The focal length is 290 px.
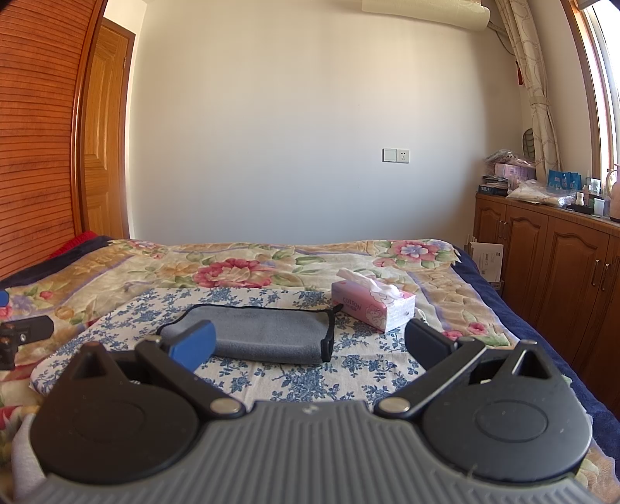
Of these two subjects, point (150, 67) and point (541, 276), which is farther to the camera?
point (150, 67)

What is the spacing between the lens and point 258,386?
0.360 metres

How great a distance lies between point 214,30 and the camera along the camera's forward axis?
58.86 inches

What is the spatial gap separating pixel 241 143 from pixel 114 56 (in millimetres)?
1316

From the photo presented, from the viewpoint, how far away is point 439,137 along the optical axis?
64.34 inches

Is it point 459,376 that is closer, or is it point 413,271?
point 459,376

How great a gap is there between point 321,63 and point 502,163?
132.3cm

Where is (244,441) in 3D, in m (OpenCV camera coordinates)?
(-0.013, 0.037, 0.047)

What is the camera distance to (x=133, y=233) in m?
1.957

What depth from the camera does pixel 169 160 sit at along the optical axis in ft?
5.887

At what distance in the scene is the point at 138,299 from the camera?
0.620 m

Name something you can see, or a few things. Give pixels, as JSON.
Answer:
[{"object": "wooden cabinet", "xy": [562, 264]}]

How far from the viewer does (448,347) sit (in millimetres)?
83

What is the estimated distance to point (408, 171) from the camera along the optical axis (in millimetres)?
1718

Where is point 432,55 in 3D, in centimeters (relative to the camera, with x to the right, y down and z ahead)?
(81.5, -134.4, 146.7)

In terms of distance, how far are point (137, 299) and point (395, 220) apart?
1575 mm

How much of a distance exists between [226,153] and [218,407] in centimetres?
192.6

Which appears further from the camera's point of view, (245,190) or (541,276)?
(245,190)
